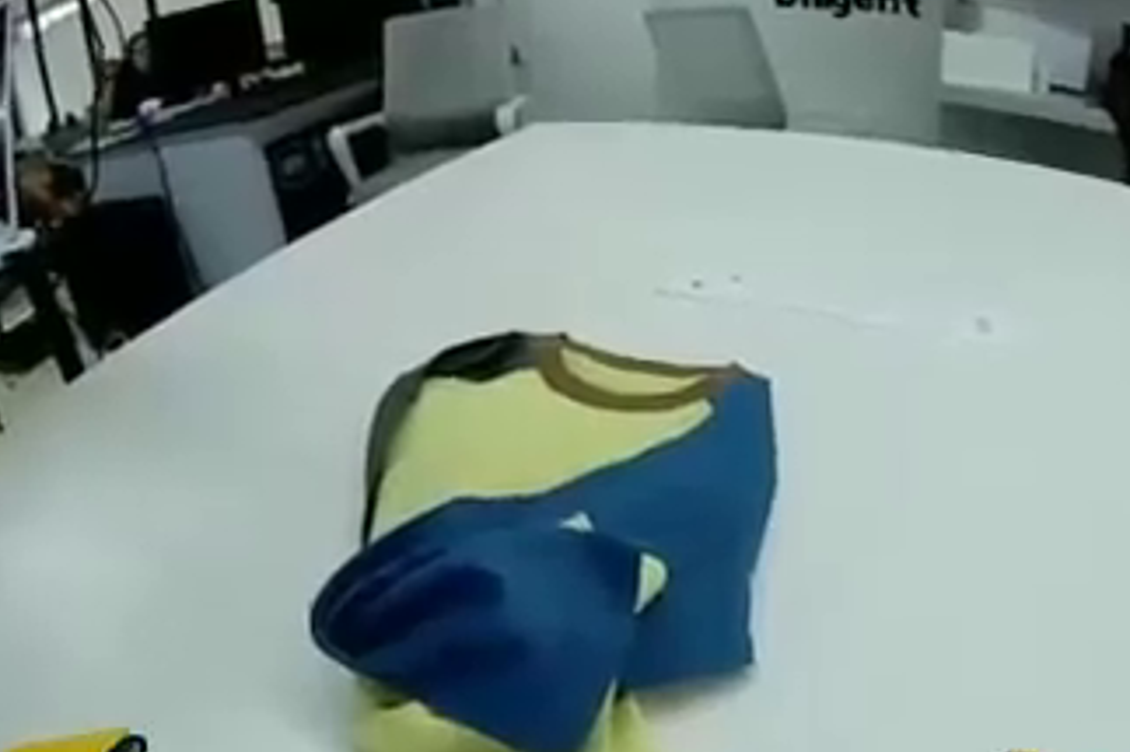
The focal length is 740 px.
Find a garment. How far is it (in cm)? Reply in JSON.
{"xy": [565, 491], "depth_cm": 35.6}
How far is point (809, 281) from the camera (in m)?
0.574
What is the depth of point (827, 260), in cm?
60.4
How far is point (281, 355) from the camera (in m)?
0.567
